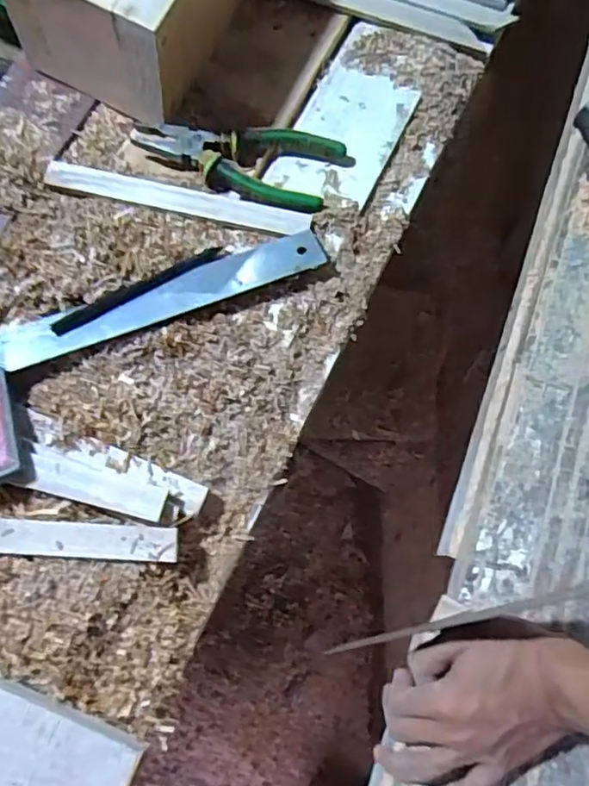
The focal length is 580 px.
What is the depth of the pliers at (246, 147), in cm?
49.9
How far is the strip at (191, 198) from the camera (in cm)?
49.5
